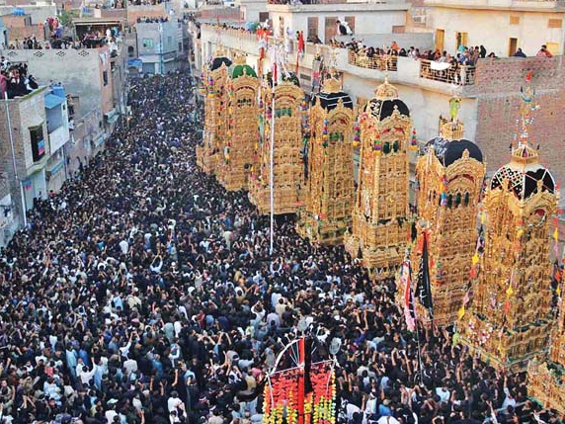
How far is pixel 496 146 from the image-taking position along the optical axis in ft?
66.6

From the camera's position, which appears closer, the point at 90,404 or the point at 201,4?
the point at 90,404

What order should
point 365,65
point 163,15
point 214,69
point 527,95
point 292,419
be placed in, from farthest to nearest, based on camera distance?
point 163,15, point 214,69, point 365,65, point 527,95, point 292,419

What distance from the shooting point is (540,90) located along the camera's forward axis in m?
20.1

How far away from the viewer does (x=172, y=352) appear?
43.0 ft

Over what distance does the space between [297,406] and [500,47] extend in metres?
16.0

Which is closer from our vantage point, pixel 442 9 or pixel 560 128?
pixel 560 128

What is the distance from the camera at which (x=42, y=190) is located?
2482 cm

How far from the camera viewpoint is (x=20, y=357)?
13119mm

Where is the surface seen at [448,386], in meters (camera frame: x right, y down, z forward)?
(2.82, 2.96, 12.22)

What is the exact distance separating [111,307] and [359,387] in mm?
5972

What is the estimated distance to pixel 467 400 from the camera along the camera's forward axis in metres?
11.7

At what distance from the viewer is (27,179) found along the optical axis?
2278cm

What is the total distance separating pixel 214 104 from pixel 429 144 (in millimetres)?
13973

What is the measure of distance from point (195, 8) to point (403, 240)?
62.3 metres

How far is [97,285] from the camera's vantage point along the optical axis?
636 inches

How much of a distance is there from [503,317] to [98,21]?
53065 millimetres

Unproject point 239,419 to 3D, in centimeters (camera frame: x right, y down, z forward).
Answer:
(-68, 326, 1124)

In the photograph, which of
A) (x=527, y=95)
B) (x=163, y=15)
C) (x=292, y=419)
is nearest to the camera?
(x=292, y=419)

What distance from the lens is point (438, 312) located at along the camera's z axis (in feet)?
50.8

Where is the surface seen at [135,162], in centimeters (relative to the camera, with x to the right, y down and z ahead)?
(-583, -196, 2825)

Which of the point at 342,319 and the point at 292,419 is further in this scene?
the point at 342,319

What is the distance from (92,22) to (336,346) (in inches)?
1961
